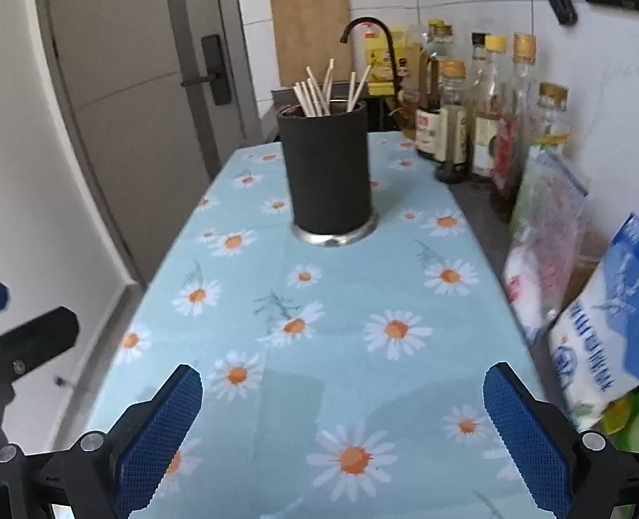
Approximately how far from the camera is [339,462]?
0.757ft

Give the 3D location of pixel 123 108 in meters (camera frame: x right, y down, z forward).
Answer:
(-0.811, -0.622, 1.196)

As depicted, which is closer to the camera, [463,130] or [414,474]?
[414,474]

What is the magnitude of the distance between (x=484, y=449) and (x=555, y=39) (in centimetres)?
44.9

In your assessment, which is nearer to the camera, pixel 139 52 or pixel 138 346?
pixel 138 346

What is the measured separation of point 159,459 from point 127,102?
59.16 inches

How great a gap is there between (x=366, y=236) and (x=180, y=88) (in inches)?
43.79

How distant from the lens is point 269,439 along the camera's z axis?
0.827ft

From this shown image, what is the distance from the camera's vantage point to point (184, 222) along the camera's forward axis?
5.060ft

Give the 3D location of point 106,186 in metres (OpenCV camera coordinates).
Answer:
(-1.006, -0.349, 1.422)

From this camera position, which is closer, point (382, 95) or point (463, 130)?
point (463, 130)

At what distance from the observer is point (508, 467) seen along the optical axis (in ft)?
0.653

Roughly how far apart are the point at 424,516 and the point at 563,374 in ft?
0.522

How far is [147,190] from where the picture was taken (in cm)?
144.2

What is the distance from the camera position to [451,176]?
1.732 feet

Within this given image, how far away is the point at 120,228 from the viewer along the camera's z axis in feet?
5.164

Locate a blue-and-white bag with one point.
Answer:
(630, 322)

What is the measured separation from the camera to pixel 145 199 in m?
1.472
